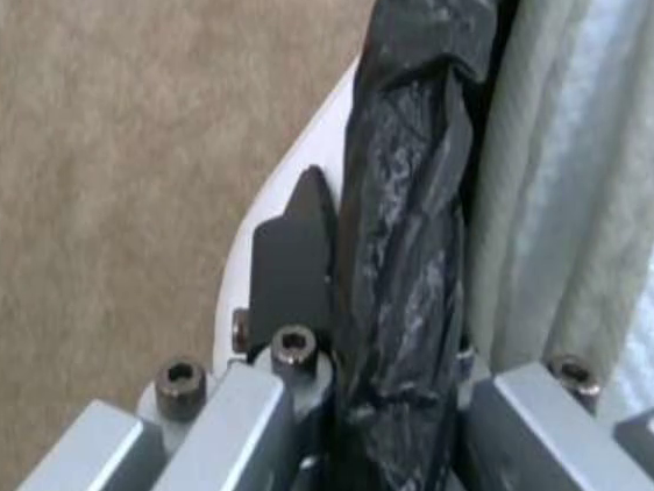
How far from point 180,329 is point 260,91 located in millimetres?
216

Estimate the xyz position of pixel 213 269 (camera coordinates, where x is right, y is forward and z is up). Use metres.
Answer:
(-0.102, 0.505, -0.016)

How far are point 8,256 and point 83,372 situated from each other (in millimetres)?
103

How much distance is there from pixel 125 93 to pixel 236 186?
0.444ft

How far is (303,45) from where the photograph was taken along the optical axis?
0.633 m

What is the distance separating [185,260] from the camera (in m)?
0.503

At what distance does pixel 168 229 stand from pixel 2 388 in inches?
6.50

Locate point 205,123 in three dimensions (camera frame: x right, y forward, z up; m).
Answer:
(-0.123, 0.560, 0.092)

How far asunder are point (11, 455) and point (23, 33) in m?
0.320

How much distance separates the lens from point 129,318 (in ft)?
1.546

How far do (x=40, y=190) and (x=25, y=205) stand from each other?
0.017 meters

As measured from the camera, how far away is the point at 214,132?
55.9 centimetres

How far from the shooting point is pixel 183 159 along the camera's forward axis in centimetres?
53.8

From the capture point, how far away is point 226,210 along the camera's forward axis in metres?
0.531

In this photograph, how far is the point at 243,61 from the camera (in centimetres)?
60.3

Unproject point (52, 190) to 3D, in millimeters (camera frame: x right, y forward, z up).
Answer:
(-248, 494, 37)

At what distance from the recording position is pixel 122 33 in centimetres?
57.7

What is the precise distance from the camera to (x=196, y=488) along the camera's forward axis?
0.071 m
